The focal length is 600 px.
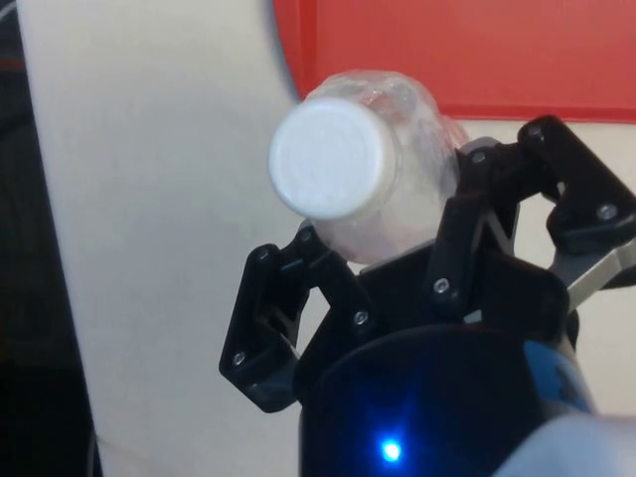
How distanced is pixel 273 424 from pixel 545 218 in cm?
35.4

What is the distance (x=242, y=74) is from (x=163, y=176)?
11.8 centimetres

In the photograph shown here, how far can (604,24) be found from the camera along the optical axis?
481mm

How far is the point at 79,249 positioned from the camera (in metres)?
0.577

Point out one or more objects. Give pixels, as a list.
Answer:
- white cap [333,160]

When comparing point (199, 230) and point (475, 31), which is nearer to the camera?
point (475, 31)

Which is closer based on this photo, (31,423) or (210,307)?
(210,307)

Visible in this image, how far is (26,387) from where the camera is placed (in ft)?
4.992

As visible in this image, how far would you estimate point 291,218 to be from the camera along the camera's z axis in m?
0.558

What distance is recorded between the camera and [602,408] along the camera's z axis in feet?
2.113

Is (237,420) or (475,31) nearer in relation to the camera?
(475,31)

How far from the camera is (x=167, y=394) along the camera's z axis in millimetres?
648

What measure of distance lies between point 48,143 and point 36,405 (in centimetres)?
118.9

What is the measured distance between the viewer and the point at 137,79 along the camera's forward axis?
1.668 ft

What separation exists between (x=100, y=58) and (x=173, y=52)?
6.0cm

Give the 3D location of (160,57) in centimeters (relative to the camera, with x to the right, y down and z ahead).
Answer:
(-13.0, -15.8, 50.0)

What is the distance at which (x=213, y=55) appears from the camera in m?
0.499

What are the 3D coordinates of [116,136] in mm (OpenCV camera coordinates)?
(-176, -98, 529)
